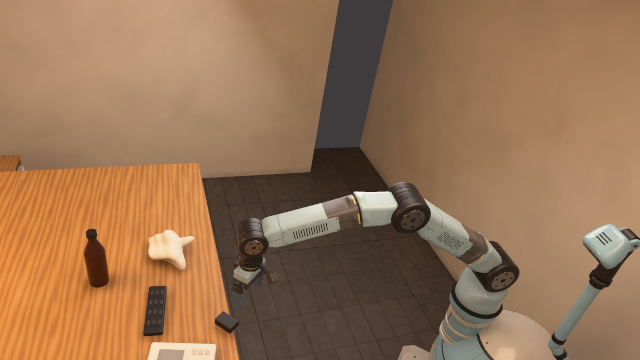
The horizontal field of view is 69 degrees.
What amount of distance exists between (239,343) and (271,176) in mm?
1523

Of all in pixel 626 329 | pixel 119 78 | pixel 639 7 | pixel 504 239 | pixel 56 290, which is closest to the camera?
pixel 56 290

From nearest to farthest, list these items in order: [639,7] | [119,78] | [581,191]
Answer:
[639,7] < [581,191] < [119,78]

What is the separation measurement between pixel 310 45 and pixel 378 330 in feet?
6.10

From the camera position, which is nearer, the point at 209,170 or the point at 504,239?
the point at 504,239

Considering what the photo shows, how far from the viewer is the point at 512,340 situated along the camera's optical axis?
5.468 feet

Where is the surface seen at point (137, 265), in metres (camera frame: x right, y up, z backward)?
(-0.673, -0.315, -1.718)

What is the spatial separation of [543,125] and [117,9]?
7.745ft

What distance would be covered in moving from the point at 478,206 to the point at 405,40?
4.484ft

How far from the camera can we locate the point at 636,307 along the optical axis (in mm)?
1860

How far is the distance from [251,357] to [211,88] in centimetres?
171.6

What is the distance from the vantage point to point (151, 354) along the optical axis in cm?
141.5

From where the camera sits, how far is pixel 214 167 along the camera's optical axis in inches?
135.63

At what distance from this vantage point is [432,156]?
3.14 meters

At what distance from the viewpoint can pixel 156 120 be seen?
309.0 cm

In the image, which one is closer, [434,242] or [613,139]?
[434,242]

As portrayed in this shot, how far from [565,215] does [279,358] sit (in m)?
1.53

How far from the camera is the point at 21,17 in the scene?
2509mm

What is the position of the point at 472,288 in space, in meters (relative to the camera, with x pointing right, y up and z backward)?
(0.535, -0.381, -1.636)

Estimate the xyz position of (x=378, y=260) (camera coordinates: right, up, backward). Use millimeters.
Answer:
(380, -522, -3023)

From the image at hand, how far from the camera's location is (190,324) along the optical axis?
5.066 ft

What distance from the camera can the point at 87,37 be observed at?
2.67 metres

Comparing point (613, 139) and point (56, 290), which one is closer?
point (56, 290)
